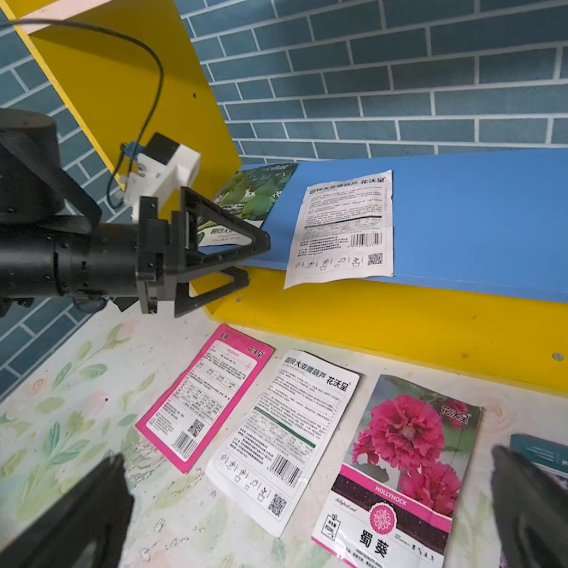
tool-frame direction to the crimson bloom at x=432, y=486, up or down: down
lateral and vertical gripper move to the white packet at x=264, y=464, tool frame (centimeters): 4.2 to the left / 28.6 down
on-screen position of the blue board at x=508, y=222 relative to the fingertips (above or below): above
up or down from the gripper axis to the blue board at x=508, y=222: down
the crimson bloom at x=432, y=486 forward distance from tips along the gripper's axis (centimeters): 16.0
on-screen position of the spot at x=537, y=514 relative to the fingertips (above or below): below
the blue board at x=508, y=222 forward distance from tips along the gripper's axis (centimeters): 27.1
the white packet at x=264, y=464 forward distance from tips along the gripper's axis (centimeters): 20.6
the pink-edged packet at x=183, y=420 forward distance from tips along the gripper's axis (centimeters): 27.7
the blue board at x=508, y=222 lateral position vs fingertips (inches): 7.8 to the right
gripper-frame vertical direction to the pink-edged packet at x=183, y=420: down
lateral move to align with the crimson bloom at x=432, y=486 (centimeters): 12.3 to the right
